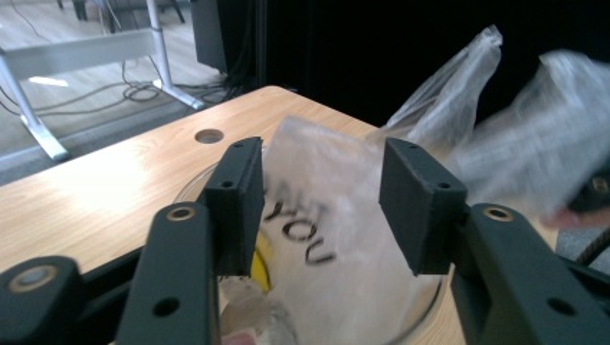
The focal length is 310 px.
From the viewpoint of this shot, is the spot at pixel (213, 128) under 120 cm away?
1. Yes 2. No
1. Yes
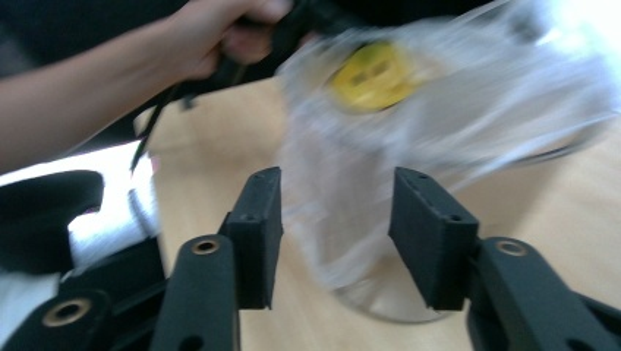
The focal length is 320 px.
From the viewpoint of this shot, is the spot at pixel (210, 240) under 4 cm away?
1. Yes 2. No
2. No
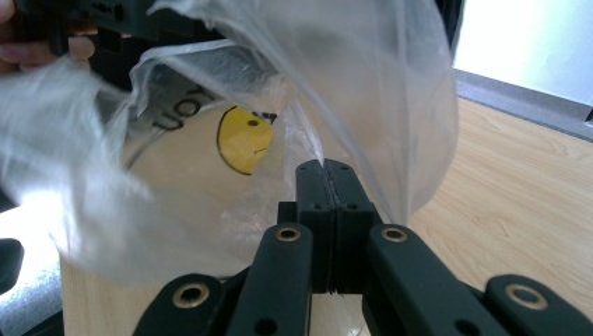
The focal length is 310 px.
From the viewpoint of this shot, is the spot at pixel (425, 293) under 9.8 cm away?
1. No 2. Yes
2. Yes
